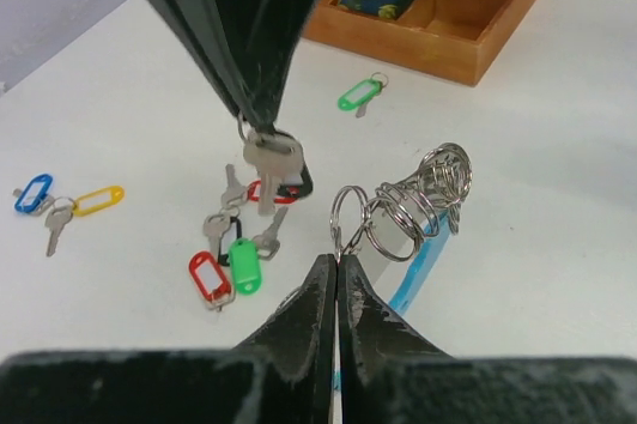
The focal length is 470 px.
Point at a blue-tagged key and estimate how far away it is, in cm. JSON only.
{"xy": [32, 195], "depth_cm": 44.3}
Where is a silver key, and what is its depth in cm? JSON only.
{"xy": [274, 156], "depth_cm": 18.2}
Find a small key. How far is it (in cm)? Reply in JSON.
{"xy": [59, 217], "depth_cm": 42.7}
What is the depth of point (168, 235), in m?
0.40
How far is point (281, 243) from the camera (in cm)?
38.0
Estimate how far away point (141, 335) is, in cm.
34.8
